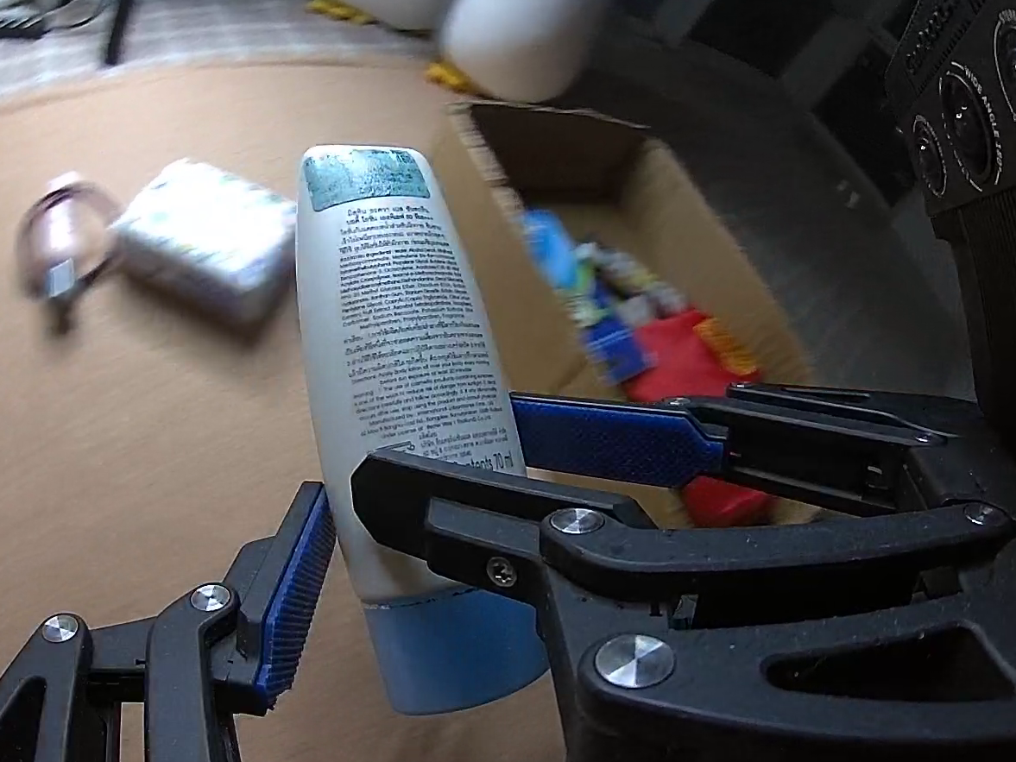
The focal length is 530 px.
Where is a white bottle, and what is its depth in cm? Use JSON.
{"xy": [401, 368], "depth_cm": 10.6}
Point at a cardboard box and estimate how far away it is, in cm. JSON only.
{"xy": [613, 185], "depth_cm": 35.9}
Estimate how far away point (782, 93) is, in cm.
108.9
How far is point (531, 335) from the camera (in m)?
0.22
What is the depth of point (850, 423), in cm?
8.1
